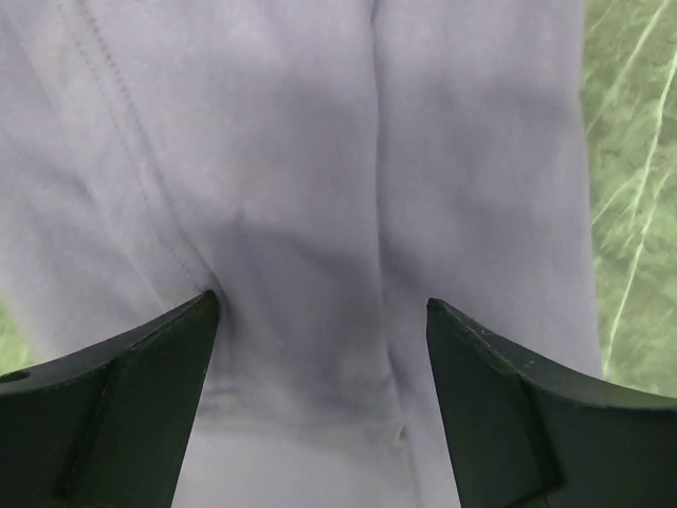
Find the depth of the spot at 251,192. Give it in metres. Its depth is about 0.147 m.
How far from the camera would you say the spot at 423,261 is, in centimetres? That's 16.4 cm.
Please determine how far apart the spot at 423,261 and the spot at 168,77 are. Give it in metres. About 0.112 m apart.
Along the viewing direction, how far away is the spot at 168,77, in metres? The spot at 168,77 sits about 0.134 m away.
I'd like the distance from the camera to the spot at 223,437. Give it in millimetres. The depth is 171 mm.
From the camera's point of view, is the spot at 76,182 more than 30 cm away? No.
